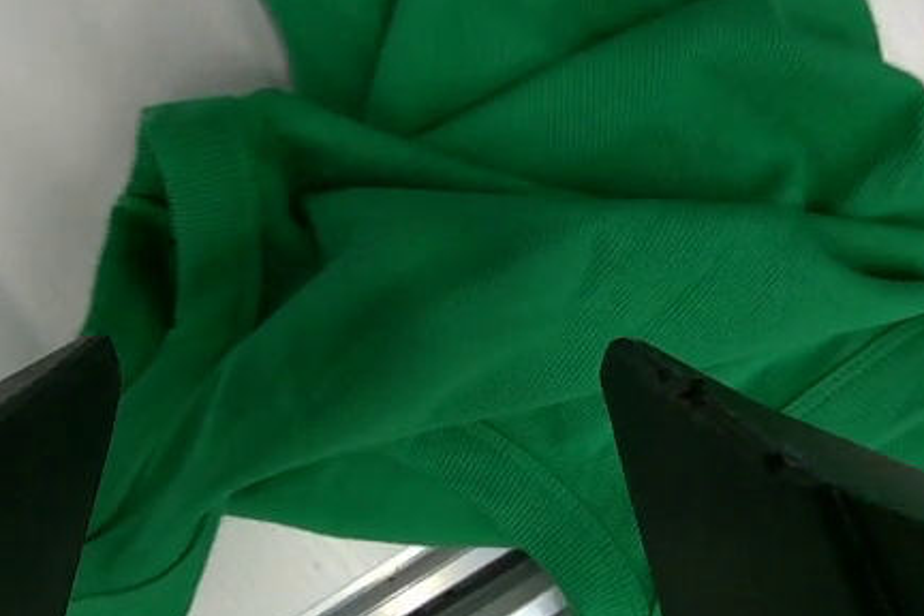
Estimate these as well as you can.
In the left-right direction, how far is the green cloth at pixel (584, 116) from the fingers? I'd say 5.5 centimetres to the right.
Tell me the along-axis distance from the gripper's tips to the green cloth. Around 8.6 centimetres forward.
